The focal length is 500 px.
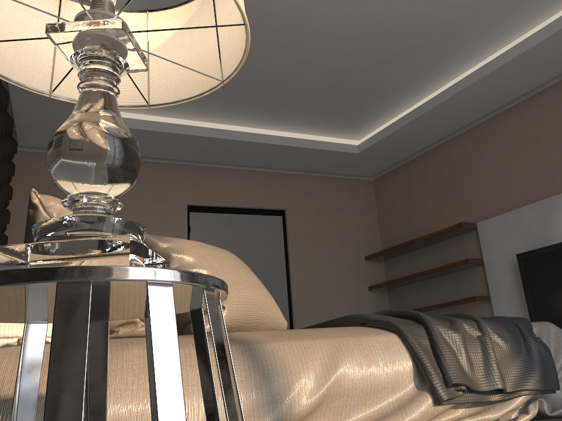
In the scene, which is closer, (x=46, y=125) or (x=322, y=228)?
(x=46, y=125)

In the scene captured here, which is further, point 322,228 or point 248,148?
point 322,228

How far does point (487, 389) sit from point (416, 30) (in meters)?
2.75

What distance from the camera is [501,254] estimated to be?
411cm

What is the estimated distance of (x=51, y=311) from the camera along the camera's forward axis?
2.40 ft

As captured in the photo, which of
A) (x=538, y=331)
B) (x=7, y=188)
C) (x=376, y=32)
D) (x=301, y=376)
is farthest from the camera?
(x=7, y=188)

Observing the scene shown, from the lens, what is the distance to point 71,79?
3.36ft

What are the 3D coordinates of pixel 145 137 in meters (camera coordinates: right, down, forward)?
(-1.15, -0.62, 4.43)

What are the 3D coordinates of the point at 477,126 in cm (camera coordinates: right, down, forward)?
(182, -78, 451)

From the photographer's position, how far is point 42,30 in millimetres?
1007

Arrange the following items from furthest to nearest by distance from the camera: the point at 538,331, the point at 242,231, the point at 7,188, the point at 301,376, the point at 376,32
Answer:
the point at 242,231 → the point at 7,188 → the point at 376,32 → the point at 538,331 → the point at 301,376

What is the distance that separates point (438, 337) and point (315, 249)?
3753 mm

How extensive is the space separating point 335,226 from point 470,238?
1.47 meters

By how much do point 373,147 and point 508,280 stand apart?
1.78 meters

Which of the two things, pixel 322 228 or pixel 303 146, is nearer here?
pixel 303 146

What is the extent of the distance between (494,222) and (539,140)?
78 centimetres

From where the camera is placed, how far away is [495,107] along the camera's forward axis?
4.20 m

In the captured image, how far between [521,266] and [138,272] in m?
3.82

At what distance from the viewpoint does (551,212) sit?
147 inches

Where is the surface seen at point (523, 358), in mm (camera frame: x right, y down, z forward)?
(775, 476, 1545)

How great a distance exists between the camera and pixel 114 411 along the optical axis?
1102 millimetres

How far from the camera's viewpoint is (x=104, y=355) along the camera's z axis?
0.86 m

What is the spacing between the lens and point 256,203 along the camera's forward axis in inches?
203
